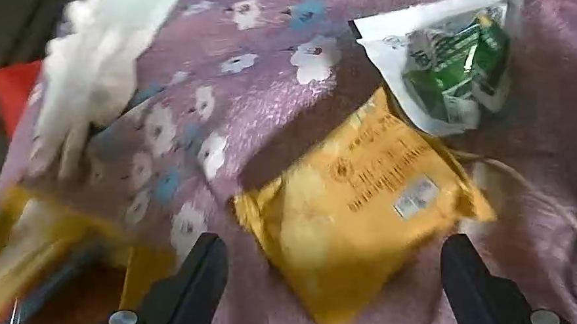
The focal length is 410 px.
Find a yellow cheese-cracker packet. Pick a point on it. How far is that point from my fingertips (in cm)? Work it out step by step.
Where the fingertips would meet: at (336, 245), depth ≈ 12.9 cm
Yellow cheese-cracker packet: at (379, 189), depth ≈ 12.6 cm
Forward = object depth - fingertip depth = 12.6 - 12.9 = -0.3 cm
Right of the fingertips ≈ 1.4 cm
Down from the fingertips ≈ -1.9 cm
Straight-line distance = sqrt(forward^2 + right^2 + down^2) = sqrt((-0.3)^2 + 1.4^2 + (-1.9)^2) = 2.4 cm
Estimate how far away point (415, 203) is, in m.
0.12
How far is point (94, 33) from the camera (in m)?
0.27
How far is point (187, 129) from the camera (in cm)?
19.3
